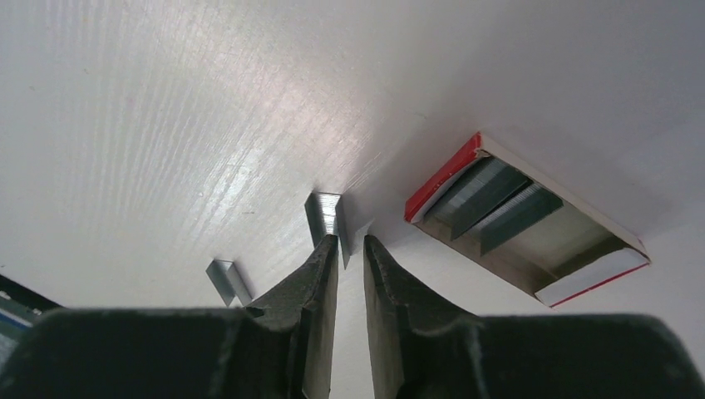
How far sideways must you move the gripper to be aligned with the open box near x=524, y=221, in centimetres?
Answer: 5.6 cm to the right
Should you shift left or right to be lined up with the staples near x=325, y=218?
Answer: left
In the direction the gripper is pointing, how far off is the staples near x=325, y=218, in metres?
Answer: 0.006 m
